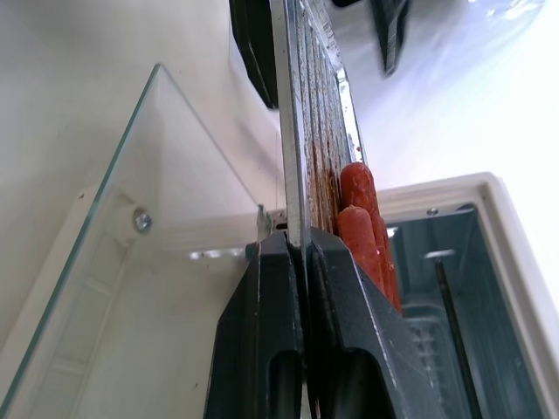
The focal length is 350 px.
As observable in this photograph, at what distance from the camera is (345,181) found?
150 mm

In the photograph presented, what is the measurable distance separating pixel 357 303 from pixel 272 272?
18 mm

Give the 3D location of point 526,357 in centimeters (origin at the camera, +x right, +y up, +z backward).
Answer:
(13.4, -7.9, -18.2)

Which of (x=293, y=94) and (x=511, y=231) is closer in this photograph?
(x=293, y=94)

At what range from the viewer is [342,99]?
8.41 inches

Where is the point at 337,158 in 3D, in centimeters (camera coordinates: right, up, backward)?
(3.0, 2.4, -16.5)

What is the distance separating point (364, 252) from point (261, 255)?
54 millimetres

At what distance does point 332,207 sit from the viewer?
0.440 ft

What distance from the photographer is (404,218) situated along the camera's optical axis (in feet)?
0.862

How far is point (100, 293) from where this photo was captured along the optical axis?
174 mm

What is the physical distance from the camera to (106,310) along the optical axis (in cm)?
17.5

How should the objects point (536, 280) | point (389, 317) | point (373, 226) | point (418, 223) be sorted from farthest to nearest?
1. point (418, 223)
2. point (536, 280)
3. point (373, 226)
4. point (389, 317)

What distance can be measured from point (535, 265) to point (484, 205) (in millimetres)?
51

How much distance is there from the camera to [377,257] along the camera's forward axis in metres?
0.124

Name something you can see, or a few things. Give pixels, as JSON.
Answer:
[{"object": "open door", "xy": [131, 287]}]

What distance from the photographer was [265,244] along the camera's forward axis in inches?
3.15

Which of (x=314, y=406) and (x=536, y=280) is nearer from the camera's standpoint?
(x=314, y=406)

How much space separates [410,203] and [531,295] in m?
0.098
